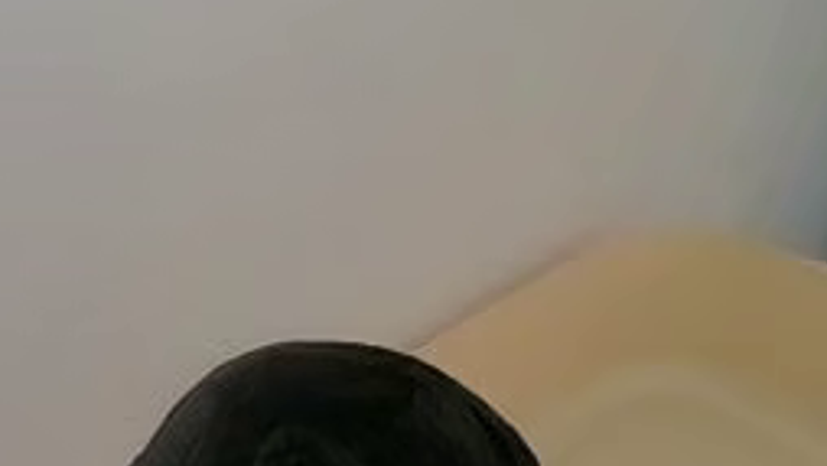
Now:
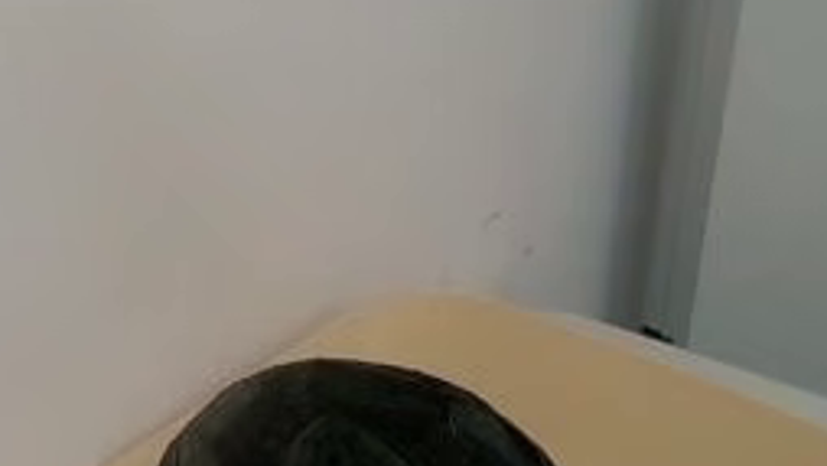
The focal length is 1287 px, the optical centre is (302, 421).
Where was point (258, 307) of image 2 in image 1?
[514, 232]
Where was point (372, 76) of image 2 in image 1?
out of view
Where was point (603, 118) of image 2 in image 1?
out of view
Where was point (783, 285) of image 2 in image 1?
out of view
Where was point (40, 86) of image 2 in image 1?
out of view
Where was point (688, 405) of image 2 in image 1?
out of view
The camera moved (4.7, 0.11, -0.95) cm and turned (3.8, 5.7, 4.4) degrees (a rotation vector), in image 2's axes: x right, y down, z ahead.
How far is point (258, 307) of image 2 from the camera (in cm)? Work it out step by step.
Match in image 1: (514, 232)
Lens distortion: small
With the camera's turn undone = (514, 232) rotated by (-3.8, -5.7, -4.4) degrees = (372, 310)
Shift in x = 372 - 258 = 114 px
Pixels from centre = 372 - 302 = 70 px
Depth = (focal length × move right - pixels from centre × move ahead) / shift = (1287 × 4.7 - 70 × (-0.95)) / 114 = (6048.9 - (-66.5)) / 114 = 6115.4 / 114 = 53.6 cm
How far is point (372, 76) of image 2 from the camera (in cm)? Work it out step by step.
Match in image 1: out of view, so can't triangulate
Estimated depth ≈ 54.6 cm
